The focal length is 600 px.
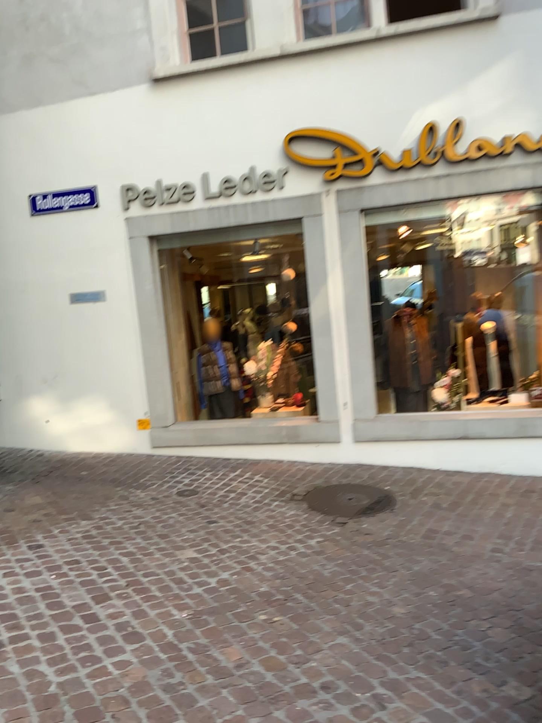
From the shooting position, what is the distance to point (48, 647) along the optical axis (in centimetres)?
253

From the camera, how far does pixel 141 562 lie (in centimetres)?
345

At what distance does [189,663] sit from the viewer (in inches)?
96.1

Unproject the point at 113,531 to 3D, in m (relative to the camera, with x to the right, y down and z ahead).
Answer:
(-1.05, 1.13, 3.94)

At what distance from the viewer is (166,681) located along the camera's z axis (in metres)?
2.33

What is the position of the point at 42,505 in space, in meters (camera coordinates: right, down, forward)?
(-1.69, 1.08, 4.43)

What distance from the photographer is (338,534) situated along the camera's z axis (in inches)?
158

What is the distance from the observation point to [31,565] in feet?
11.0

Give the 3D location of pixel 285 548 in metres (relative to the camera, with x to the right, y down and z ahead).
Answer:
(0.08, 1.17, 3.74)

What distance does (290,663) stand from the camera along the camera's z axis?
2.46m

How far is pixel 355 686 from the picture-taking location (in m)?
2.33

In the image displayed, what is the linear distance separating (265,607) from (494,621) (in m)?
1.09

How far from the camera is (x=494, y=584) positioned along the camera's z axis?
10.7 feet

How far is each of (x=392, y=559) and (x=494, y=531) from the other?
2.93 ft
